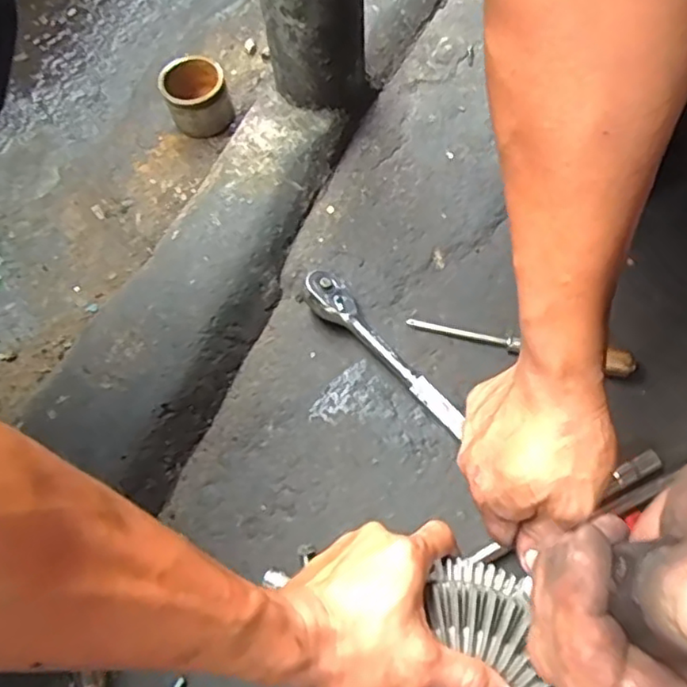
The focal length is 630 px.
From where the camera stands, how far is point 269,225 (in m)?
0.563

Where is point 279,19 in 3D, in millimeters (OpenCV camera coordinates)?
(-53, -269, 504)

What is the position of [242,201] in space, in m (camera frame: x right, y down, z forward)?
(-0.090, -0.128, 0.562)

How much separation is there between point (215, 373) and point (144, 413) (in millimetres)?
63

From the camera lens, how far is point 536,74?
0.258m

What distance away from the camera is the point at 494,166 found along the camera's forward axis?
1.977 ft

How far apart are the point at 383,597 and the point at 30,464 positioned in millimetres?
205

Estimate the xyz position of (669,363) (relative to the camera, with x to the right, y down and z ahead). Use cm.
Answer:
(28.7, 1.6, 54.3)

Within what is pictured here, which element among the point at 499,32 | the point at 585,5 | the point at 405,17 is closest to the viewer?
the point at 585,5

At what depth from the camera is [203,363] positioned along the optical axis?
0.530 m

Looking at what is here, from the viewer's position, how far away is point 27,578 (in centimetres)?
23.5

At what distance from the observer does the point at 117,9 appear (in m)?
0.713

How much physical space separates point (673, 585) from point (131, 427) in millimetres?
425

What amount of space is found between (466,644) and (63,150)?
57.3 centimetres

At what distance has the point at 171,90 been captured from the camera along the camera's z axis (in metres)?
0.607

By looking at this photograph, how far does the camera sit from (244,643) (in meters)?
0.315

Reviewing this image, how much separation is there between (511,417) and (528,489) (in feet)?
0.130

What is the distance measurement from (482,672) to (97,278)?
444 mm

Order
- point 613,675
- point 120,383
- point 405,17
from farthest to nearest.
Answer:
point 405,17
point 120,383
point 613,675

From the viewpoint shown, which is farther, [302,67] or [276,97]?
[276,97]

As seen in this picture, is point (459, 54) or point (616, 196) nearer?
point (616, 196)

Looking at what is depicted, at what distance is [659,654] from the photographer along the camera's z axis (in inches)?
7.03

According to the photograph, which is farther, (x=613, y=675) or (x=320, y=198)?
(x=320, y=198)
